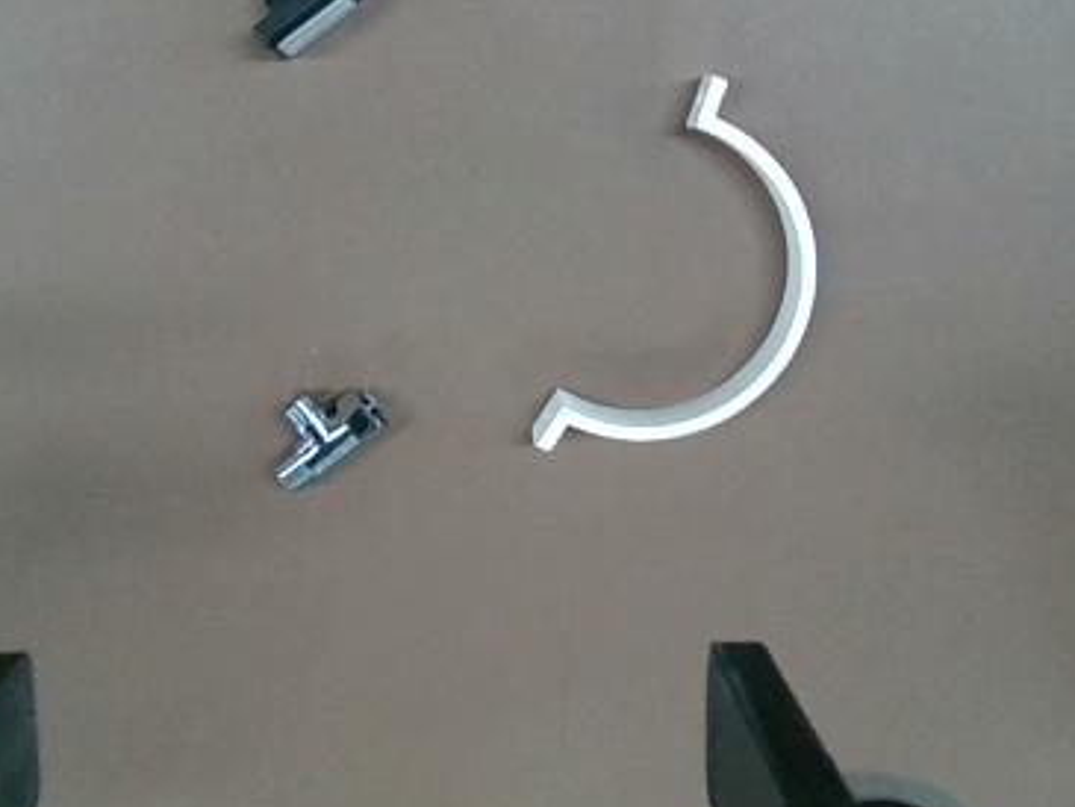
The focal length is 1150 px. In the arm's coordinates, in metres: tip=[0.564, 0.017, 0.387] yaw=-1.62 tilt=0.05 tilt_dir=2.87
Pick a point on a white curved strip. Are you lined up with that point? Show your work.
White curved strip: at (566, 413)
Where the gripper would land: (436, 259)
Offset right in the image ≈ 0.062 m
Offset up in the image ≈ -0.074 m
Image right, in the arm's axes = (cos(yaw), sin(yaw)) = (cos(-1.62), sin(-1.62)) = (-0.049, -0.999)
Image up, in the arm's axes = (-sin(yaw), cos(yaw)) = (0.999, -0.049)
Move = offset right * image right + offset up * image up = 0.062 * (-0.049, -0.999) + (-0.074) * (0.999, -0.049) = (-0.077, -0.058) m
Goal = tip + move = (0.564, 0.017) + (-0.077, -0.058) = (0.487, -0.041) m
Length of the move = sqrt((-0.077)^2 + (-0.058)^2) = 0.096 m
Lined up (within 0.02 m)? 0.096 >= 0.02, so no
